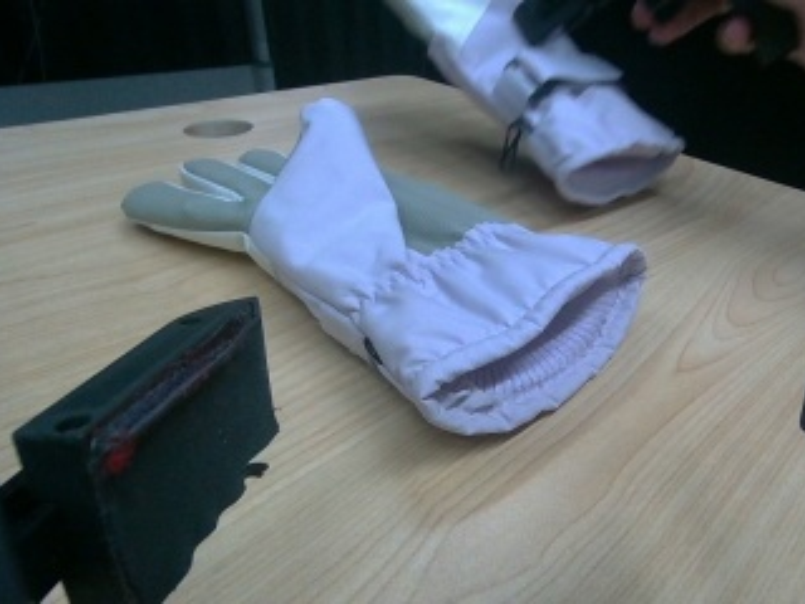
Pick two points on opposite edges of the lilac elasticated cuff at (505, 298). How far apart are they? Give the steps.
True size ≈ 7.2 cm
Edge pixels: (470, 233), (561, 402)
Apparent size = √((561 − 470)² + (402 − 233)²) = 192 px
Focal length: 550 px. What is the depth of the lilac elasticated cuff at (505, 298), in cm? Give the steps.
Depth = focal length × true size / apparent size = 550 × 7.2 / 192 = 20.6 cm
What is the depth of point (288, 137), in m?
0.411
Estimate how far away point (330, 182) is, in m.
0.230
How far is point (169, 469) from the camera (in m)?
0.063
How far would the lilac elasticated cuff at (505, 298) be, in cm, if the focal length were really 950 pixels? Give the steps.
Depth = focal length × true size / apparent size = 950 × 7.2 / 192 = 35.6 cm
